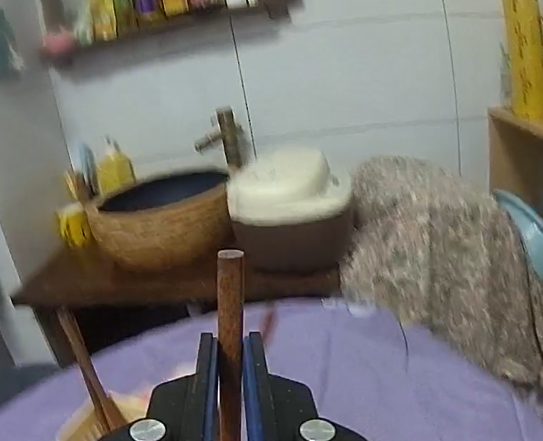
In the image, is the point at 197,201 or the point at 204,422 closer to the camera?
the point at 204,422

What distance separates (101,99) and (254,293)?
2.580 ft

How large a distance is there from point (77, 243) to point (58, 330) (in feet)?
0.946

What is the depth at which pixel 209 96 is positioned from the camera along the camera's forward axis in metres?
1.190

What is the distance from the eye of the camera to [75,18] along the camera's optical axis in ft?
3.694

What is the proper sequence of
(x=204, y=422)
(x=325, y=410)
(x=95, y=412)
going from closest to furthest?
(x=204, y=422)
(x=95, y=412)
(x=325, y=410)

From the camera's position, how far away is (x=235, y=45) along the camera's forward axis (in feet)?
3.719

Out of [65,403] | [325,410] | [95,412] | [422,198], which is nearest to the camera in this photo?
[95,412]

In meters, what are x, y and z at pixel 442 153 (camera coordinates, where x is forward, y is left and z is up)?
(1.192, -0.496, 0.194)

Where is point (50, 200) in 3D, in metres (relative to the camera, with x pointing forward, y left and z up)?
(1.163, 0.642, 0.063)

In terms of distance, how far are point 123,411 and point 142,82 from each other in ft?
3.435

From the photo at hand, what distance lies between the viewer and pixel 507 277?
79.8 cm

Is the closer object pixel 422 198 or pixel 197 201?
pixel 422 198

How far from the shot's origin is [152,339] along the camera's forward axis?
651mm

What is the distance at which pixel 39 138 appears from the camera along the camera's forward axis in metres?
1.130

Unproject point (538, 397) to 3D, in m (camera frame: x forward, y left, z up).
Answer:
(0.851, -0.655, -0.412)

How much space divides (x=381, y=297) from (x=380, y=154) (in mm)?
530

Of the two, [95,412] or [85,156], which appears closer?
[95,412]

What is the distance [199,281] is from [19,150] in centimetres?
64.3

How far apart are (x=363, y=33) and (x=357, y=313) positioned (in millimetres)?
791

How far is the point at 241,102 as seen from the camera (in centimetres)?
119.1

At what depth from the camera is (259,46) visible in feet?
3.705

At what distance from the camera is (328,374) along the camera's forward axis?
541mm
